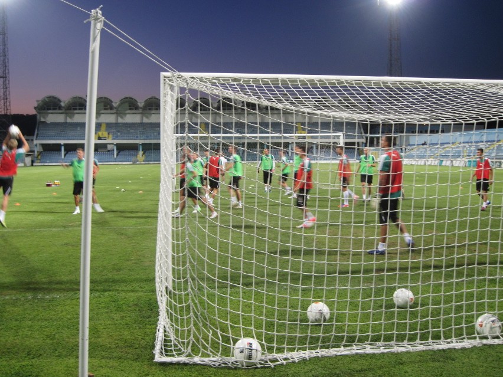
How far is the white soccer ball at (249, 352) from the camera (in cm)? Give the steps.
Endpoints: (247, 337), (247, 366)
True size ≈ 23.4 cm
Size in pixels = 366 − 337 = 29 px
Focal length ≈ 400 px
Distance from the camera = focal length × true size ÷ size in pixels = 400 × 23.4 ÷ 29 = 322.8 cm
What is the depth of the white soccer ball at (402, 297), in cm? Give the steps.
Endpoints: (392, 298), (414, 298)
True size ≈ 22.6 cm
Size in pixels = 414 − 392 = 22 px
Distance from the camera = focal length × true size ÷ size in pixels = 400 × 22.6 ÷ 22 = 410.9 cm
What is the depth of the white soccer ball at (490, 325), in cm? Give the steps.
Endpoints: (474, 326), (502, 326)
True size ≈ 25.8 cm
Size in pixels = 502 − 474 = 28 px
Distance from the camera = focal length × true size ÷ size in pixels = 400 × 25.8 ÷ 28 = 368.6 cm
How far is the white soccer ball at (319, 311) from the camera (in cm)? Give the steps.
Endpoints: (306, 312), (330, 312)
True size ≈ 22.9 cm
Size in pixels = 330 − 306 = 24 px
Distance from the camera = focal length × true size ÷ size in pixels = 400 × 22.9 ÷ 24 = 381.7 cm
